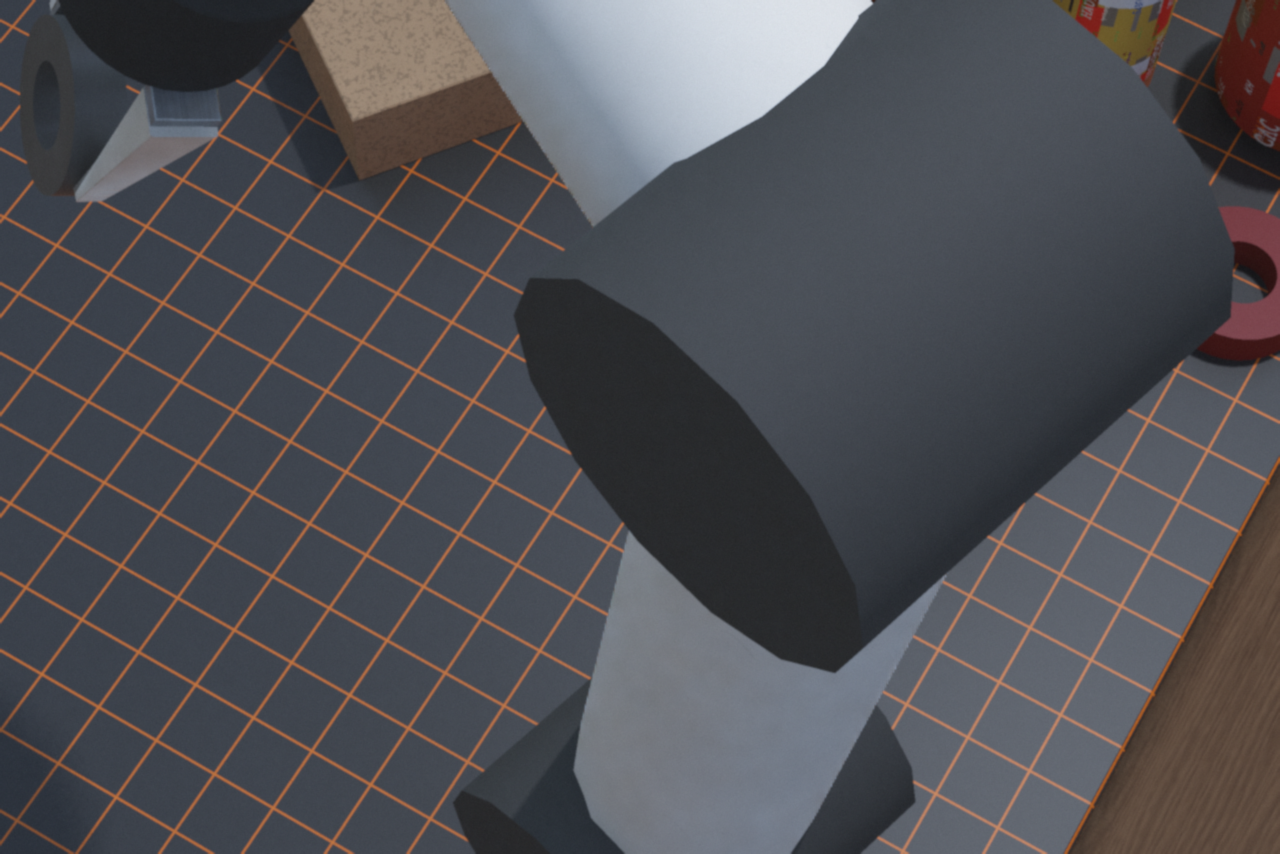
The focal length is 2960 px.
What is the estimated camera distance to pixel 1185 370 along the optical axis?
4.300 feet

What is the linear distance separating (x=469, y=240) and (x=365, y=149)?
0.202 feet

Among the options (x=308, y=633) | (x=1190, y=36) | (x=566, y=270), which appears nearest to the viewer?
(x=566, y=270)

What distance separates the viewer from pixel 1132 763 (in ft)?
6.590

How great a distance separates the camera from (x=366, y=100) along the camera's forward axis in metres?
1.306

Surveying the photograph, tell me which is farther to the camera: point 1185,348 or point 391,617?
point 391,617

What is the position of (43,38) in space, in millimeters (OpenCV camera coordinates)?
(-213, -139, 1060)

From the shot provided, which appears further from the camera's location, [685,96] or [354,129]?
[354,129]

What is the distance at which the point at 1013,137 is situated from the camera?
24.66 inches

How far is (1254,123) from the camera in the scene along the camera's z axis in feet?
4.434

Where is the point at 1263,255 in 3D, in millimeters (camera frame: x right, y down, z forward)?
(278, -76, 1320)

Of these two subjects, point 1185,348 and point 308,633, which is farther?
point 308,633

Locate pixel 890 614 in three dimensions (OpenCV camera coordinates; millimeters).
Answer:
(53, 40, 631)

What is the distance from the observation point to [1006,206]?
0.621 m

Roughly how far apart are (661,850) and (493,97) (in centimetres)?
48.4

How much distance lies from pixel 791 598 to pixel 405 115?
707 millimetres

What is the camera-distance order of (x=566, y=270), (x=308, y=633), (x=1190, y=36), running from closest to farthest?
(x=566, y=270), (x=308, y=633), (x=1190, y=36)

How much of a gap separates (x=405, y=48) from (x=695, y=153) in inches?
26.99

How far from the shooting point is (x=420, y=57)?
1.317 metres

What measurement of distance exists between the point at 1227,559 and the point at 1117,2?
24.7 centimetres

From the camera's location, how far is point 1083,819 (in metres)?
1.214

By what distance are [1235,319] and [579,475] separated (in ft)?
0.972

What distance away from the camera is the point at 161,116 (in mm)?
955
